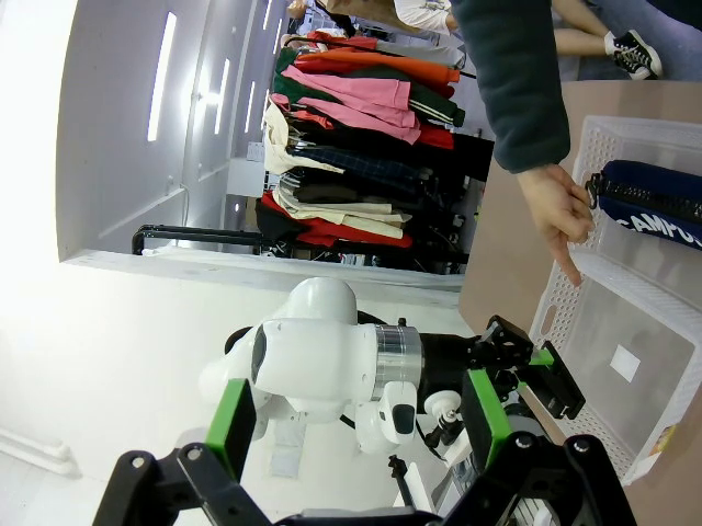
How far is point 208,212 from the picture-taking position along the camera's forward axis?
501.3 cm

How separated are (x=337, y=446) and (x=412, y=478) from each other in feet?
3.29

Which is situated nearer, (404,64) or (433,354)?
(433,354)

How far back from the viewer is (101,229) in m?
2.24

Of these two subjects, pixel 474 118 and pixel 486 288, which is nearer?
pixel 486 288

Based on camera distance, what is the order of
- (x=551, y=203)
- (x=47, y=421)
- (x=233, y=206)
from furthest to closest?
(x=233, y=206) → (x=47, y=421) → (x=551, y=203)

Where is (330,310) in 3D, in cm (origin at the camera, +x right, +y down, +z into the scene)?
(-3.0, 4.8, 47.4)

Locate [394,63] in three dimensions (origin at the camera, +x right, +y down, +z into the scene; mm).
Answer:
(175, -939, 1626)

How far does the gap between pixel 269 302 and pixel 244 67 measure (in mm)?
4809

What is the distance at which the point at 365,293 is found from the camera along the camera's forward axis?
2.00 metres

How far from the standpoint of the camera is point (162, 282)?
181.3cm

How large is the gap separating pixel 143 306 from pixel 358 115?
1.41 m

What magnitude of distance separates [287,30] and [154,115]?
12.307 ft

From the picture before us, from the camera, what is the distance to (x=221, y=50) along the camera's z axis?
4.08 metres

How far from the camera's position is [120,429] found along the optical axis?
2.08 meters

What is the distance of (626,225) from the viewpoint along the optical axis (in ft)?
1.42

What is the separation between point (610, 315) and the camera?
0.49 meters

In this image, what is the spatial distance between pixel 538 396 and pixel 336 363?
0.24 metres

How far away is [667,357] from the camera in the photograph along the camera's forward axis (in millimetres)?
377

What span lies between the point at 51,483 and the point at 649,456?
3517mm

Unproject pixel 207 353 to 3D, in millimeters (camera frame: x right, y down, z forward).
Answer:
(-763, 427, 1931)

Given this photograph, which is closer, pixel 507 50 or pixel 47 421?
pixel 507 50

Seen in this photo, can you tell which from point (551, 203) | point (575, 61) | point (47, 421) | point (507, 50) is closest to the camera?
point (507, 50)
